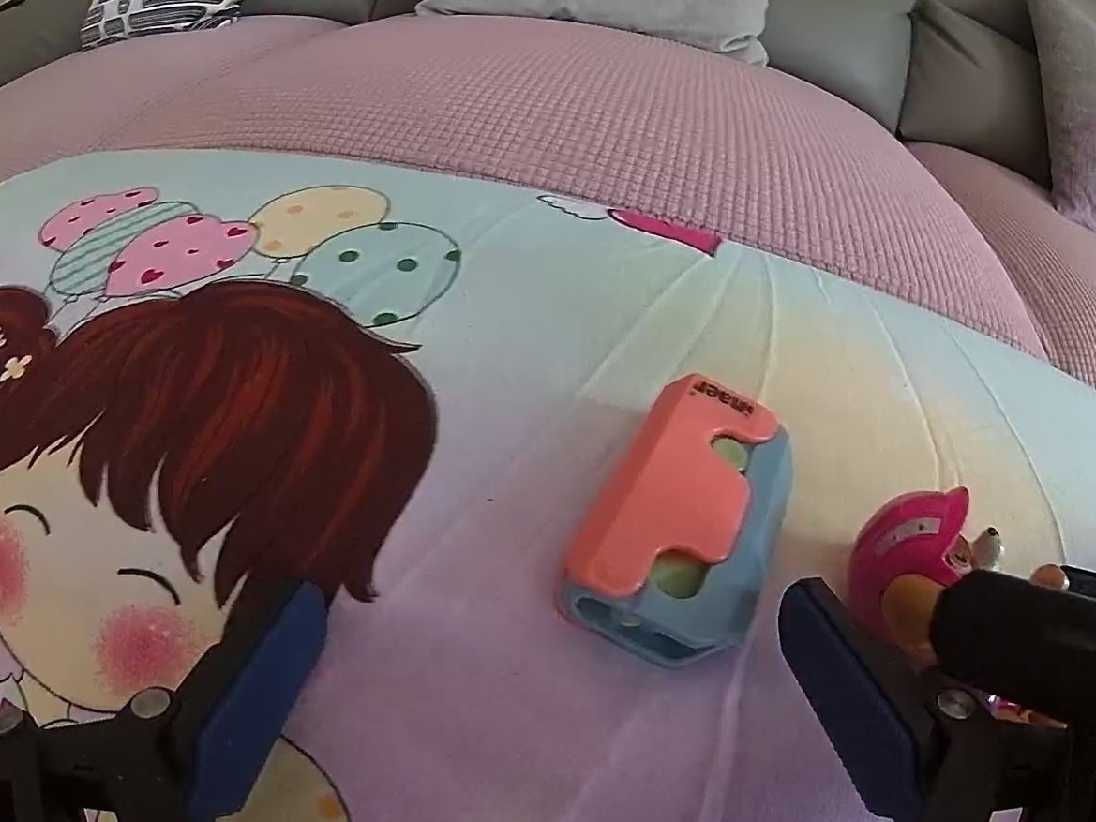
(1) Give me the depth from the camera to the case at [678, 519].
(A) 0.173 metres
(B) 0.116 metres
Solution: (B)
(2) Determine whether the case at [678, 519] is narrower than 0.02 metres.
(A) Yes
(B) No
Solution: (B)
